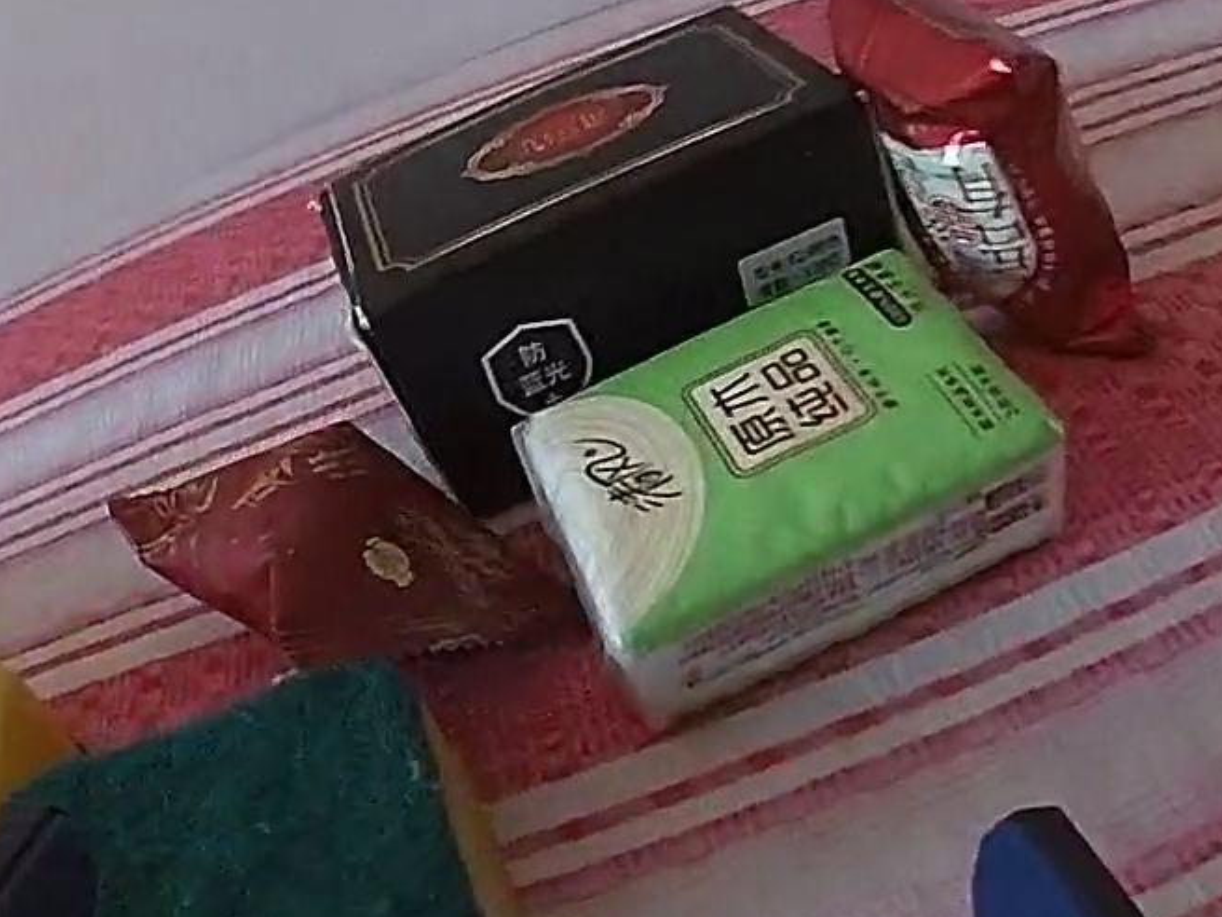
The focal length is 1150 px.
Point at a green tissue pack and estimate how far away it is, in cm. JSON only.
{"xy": [790, 479], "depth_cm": 15.0}
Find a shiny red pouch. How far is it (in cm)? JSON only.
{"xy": [986, 163], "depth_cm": 15.9}
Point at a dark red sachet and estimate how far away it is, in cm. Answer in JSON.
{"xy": [334, 554], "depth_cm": 16.3}
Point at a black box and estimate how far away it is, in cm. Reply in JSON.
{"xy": [613, 218], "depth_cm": 17.6}
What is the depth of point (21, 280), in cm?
36.8
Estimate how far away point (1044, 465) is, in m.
0.146
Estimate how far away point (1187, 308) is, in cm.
18.5
